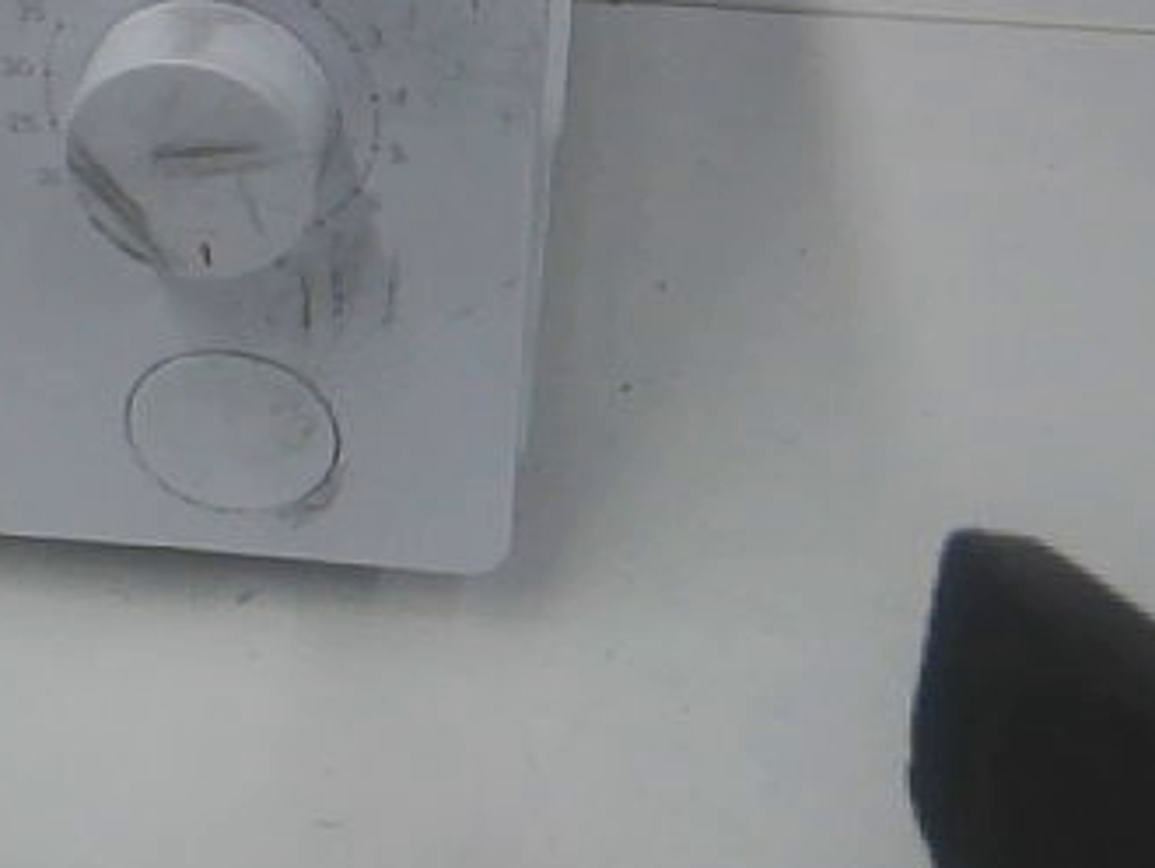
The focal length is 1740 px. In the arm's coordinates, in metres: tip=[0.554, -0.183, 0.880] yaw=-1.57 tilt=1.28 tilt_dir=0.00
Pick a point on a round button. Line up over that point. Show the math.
Round button: at (239, 435)
Where the gripper would land: below the image
Error right in the image ≈ -0.022 m
Error up in the image ≈ 0.128 m
Image right, in the arm's axes = (cos(yaw), sin(yaw)) = (cos(-1.57), sin(-1.57)) = (0.001, -1.000)
Image up, in the arm's axes = (-sin(yaw), cos(yaw)) = (1.000, 0.001)
Move = error right · image right + error up · image up = -0.022 · (0.001, -1.000) + 0.128 · (1.000, 0.001) = (0.128, 0.022) m
New position = tip + move = (0.554, -0.183) + (0.128, 0.022) = (0.682, -0.161) m
Length of the move = √(0.128² + 0.022²) = 0.130 m
Lined up before moving (within 0.02 m)? 0.130 ≥ 0.02, so no
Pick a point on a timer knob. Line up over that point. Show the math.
Timer knob: at (204, 124)
Where the gripper would land: below the image
Error right in the image ≈ -0.025 m
Error up in the image ≈ 0.116 m
Image right, in the arm's axes = (cos(yaw), sin(yaw)) = (cos(-1.57), sin(-1.57)) = (0.001, -1.000)
Image up, in the arm's axes = (-sin(yaw), cos(yaw)) = (1.000, 0.001)
Move = error right · image right + error up · image up = -0.025 · (0.001, -1.000) + 0.116 · (1.000, 0.001) = (0.116, 0.025) m
New position = tip + move = (0.554, -0.183) + (0.116, 0.025) = (0.670, -0.158) m
Length of the move = √(0.116² + 0.025²) = 0.119 m
Lined up before moving (within 0.02 m)? 0.119 ≥ 0.02, so no
